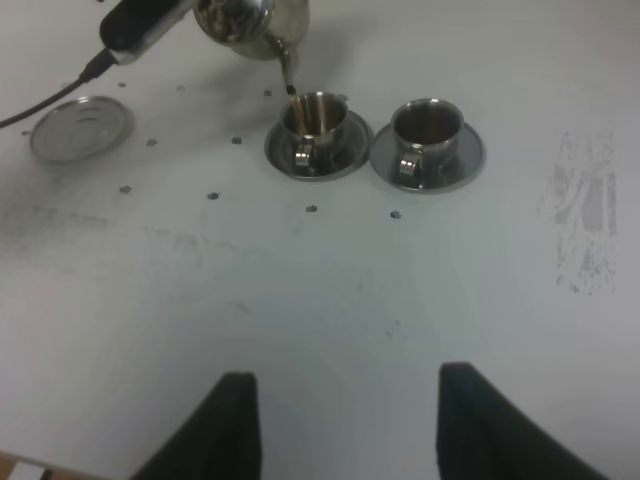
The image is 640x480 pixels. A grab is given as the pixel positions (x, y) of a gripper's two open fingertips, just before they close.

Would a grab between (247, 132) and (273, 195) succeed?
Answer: No

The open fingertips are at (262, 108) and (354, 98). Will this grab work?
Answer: No

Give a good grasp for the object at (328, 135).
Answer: [[265, 149], [363, 135]]

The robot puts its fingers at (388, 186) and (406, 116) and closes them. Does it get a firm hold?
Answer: Yes

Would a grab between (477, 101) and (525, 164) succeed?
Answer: No

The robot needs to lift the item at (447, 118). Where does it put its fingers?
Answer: [[369, 152], [476, 152]]

